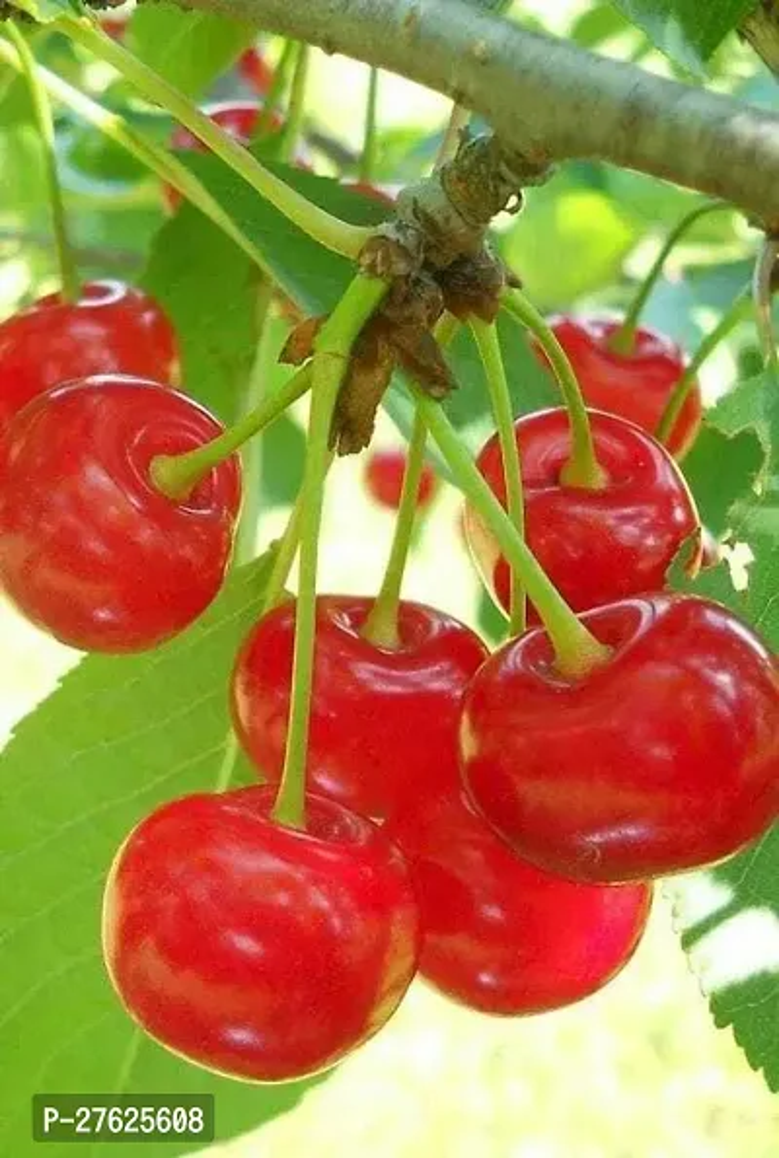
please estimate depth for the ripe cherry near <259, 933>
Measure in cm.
19.1 centimetres
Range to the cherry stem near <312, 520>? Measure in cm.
19.7 centimetres
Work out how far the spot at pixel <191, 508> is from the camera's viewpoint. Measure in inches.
8.2 inches
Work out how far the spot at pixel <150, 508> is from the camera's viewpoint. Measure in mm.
206 millimetres
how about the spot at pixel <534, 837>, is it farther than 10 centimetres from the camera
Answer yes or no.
Yes
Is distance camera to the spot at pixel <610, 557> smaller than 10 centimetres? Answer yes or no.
No
